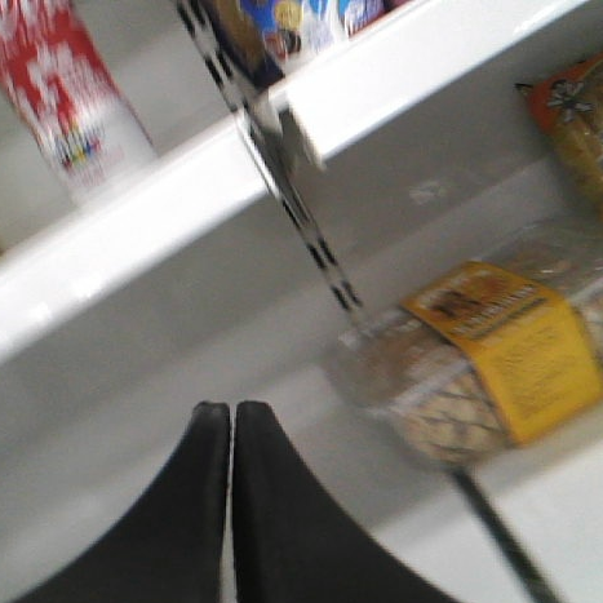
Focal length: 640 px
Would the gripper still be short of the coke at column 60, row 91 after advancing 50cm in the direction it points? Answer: no
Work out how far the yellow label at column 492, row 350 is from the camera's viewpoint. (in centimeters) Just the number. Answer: 42.9
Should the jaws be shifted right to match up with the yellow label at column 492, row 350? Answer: yes
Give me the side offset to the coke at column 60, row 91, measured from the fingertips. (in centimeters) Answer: left 8.1
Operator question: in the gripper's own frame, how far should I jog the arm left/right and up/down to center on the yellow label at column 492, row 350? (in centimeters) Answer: right 17.3 / down 12.0
